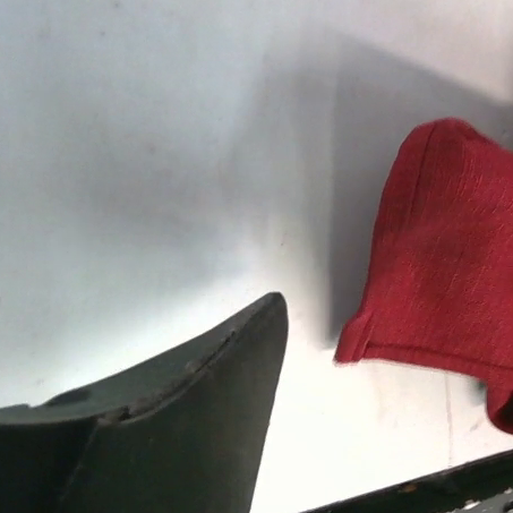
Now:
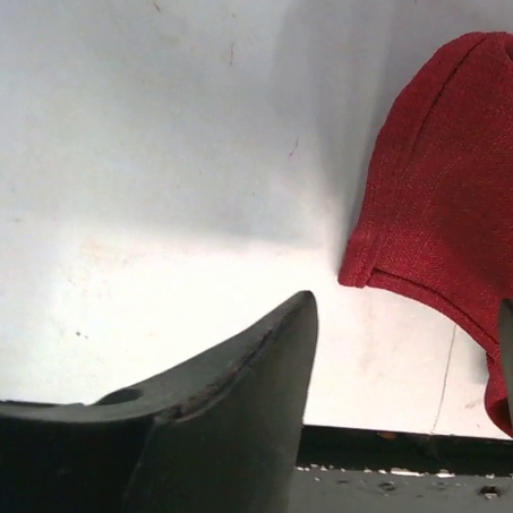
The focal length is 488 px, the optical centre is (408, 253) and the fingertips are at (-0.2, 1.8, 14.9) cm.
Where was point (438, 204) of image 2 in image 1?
[420, 265]
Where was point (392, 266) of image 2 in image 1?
[383, 337]
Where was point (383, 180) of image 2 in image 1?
[381, 261]
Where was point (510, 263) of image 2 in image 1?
[488, 285]
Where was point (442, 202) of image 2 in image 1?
[423, 262]
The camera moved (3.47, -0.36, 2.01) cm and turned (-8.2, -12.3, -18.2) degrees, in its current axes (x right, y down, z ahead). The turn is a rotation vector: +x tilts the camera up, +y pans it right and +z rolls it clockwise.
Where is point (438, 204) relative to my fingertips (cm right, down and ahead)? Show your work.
Match in image 1: (420, 265)
Lens distortion: small
Corrected for the turn = (420, 265) rotated by (8.2, 12.3, 18.2) degrees = (533, 215)
Disparity in x = 533 - 438 = 95 px
Pixels from centre = 533 - 408 = 125 px
Depth = (focal length * move right - pixels from centre * move ahead) / disparity = (488 * 3.47 - 125 * 2.01) / 95 = (1693.36 - 251.25) / 95 = 1442.11 / 95 = 15.2 cm
Right of the camera = (x - centre x) * depth / focal length = (438 - 408) * 15.2 / 488 = 0.9 cm
Down from the camera = (y - centre y) * depth / focal length = (204 - 253) * 15.2 / 488 = -1.5 cm
Offset = (right, down, depth) - fingertips = (0.9, -1.5, 15.2) - (-0.2, 1.8, 14.9) = (1.1, -3.3, 0.3) cm
Would closing now pinch that exact spot? no
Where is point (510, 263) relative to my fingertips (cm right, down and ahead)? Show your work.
Match in image 1: (488, 285)
Lens distortion: small
Corrected for the turn = (488, 285) rotated by (8.2, 12.3, 18.2) degrees = (595, 258)
Disparity in x = 595 - 510 = 85 px
Pixels from centre = 595 - 408 = 187 px
Depth = (focal length * move right - pixels from centre * move ahead) / disparity = (488 * 3.47 - 187 * 2.01) / 85 = (1693.36 - 375.87) / 85 = 1317.49 / 85 = 15.5 cm
Right of the camera = (x - centre x) * depth / focal length = (510 - 408) * 15.5 / 488 = 3.2 cm
Down from the camera = (y - centre y) * depth / focal length = (263 - 253) * 15.5 / 488 = 0.3 cm
Offset = (right, down, depth) - fingertips = (3.2, 0.3, 15.5) - (-0.2, 1.8, 14.9) = (3.4, -1.5, 0.6) cm
Would closing now pinch that exact spot? maybe
